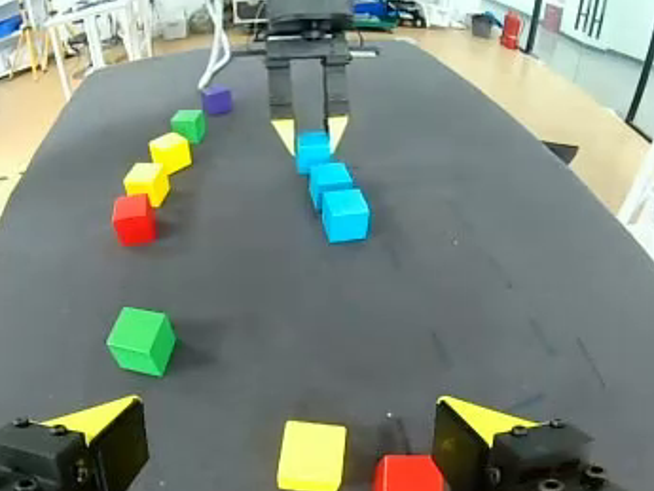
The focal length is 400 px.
Query: how far past point column 490, row 317 is point column 277, row 160, depth-wise
1. 0.133 metres
2. 0.031 metres
3. 0.065 metres
Result: 1
Query: In the actual world, point column 84, row 298 is how far from point column 277, row 160?
1. 0.160 metres
2. 0.233 metres
Result: 2
Query: Estimate how far from the lens point column 84, row 298 is.
1. 1.859 metres
2. 0.264 metres
3. 0.506 metres
4. 0.970 metres
Result: 2
Query: How far is point column 277, row 383 from where the picture was taken?
1. 0.108 metres
2. 0.024 metres
3. 0.051 metres
4. 0.230 metres
Result: 4
